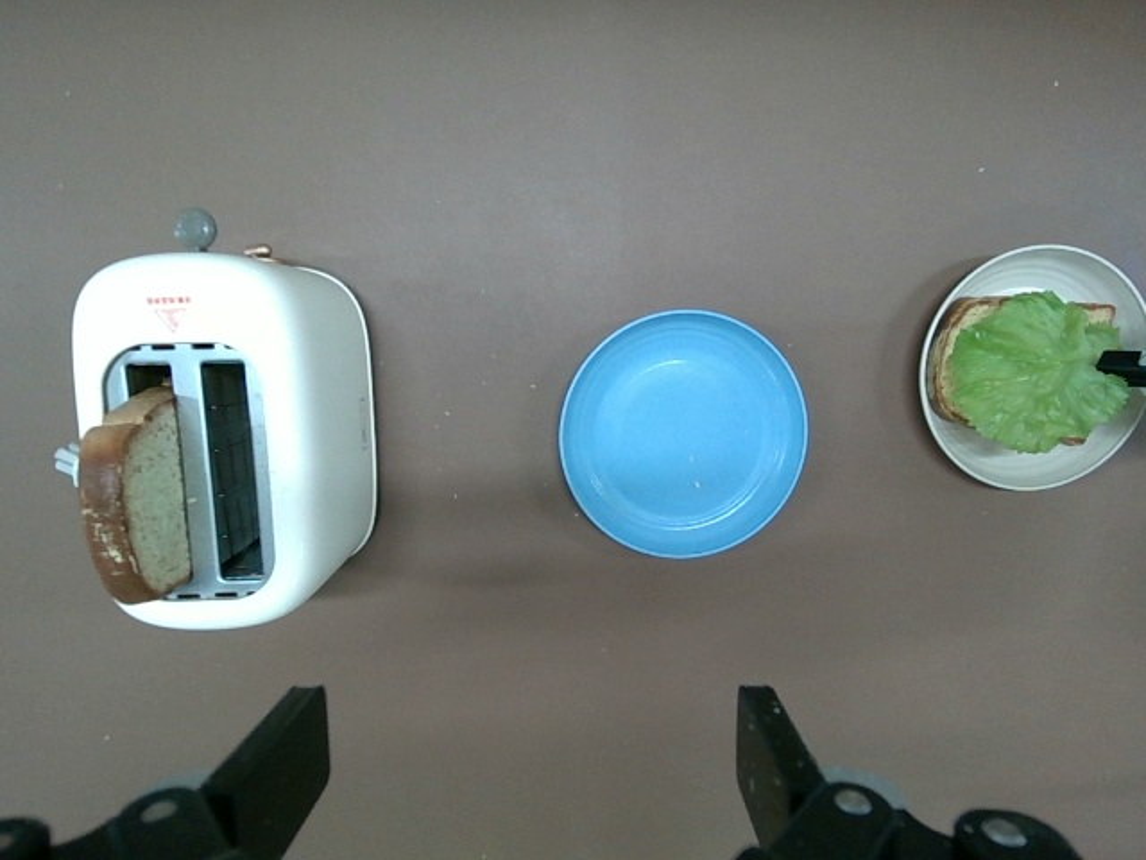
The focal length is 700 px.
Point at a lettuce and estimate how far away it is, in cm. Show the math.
Pixel: (1028, 386)
Edge pixels: (970, 421), (1109, 326)
Span in the image = sqrt((1109 - 970)^2 + (421 - 326)^2) = 168 px
Physical span: about 12.9 cm
Distance = focal length * physical span / span in the image = 700 * 12.9 / 168 = 53.8 cm
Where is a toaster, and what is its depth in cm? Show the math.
Pixel: (256, 339)
Edge pixels: (214, 253), (240, 626)
Span in the image = sqrt((240 - 214)^2 + (626 - 253)^2) = 374 px
Physical span: about 21.8 cm
Distance = focal length * physical span / span in the image = 700 * 21.8 / 374 = 40.8 cm
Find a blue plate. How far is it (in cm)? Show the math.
Pixel: (683, 443)
Edge pixels: (683, 310), (683, 558)
Span in the image = 558 - 310 = 248 px
Physical span: about 19.9 cm
Distance = focal length * physical span / span in the image = 700 * 19.9 / 248 = 56.2 cm
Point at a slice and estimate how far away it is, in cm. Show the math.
Pixel: (133, 502)
Edge pixels: (123, 406), (143, 600)
Span in the image = sqrt((143 - 123)^2 + (600 - 406)^2) = 195 px
Physical span: about 10.3 cm
Distance = focal length * physical span / span in the image = 700 * 10.3 / 195 = 37.0 cm
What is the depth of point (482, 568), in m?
0.58
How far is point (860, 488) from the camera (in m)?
0.59
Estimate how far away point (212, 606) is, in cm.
40.7
